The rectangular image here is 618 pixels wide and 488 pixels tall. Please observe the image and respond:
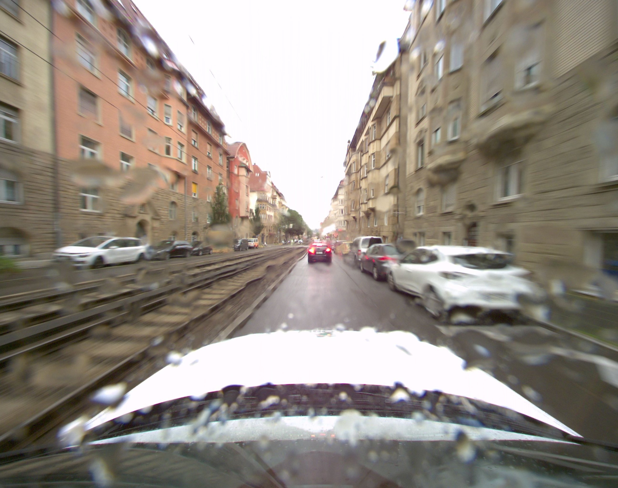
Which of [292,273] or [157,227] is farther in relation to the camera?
[157,227]

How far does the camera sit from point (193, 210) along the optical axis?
3123cm

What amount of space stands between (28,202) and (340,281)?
1774 centimetres

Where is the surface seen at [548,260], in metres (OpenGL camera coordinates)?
(6.97, -0.53, -6.86)

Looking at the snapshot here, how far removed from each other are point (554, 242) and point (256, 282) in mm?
9561

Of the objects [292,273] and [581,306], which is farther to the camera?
[292,273]

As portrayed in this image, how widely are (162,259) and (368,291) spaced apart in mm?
17310

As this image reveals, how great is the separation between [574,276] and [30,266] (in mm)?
21412

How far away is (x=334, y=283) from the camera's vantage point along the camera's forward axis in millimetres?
8775

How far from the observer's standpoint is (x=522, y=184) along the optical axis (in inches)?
305

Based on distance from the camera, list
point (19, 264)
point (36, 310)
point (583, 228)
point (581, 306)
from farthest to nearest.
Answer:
point (19, 264) → point (583, 228) → point (36, 310) → point (581, 306)

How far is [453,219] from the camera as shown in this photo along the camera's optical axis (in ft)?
38.4

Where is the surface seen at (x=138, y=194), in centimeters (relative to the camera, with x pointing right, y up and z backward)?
(-1571, 426, -2082)

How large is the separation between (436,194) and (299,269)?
902 centimetres

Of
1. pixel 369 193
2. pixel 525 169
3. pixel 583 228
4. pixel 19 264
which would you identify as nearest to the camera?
pixel 583 228

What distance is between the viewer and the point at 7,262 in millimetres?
9226

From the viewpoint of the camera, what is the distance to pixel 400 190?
68.5 feet

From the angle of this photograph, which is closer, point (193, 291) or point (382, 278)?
point (193, 291)

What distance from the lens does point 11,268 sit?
8.73 metres

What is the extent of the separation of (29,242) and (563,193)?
24295 millimetres

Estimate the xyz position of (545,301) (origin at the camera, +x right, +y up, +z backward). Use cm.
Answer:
(565, -140, -562)

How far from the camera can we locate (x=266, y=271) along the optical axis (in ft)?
41.2

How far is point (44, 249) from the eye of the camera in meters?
13.6
